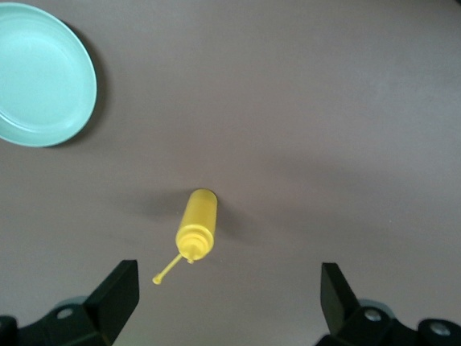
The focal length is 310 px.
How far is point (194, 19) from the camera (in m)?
0.460
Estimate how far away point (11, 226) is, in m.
0.529
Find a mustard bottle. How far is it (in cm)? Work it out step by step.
Location: (196, 224)
Edges: (176, 234), (211, 250)
Span in the image = sqrt((211 - 176)^2 + (250 - 234)^2) = 38 px
Actual span ≈ 5.0 cm
Depth = focal length * actual span / span in the image = 310 * 5.0 / 38 = 40.8 cm
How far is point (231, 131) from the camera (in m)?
0.504
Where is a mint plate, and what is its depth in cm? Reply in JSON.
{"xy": [39, 74], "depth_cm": 46.3}
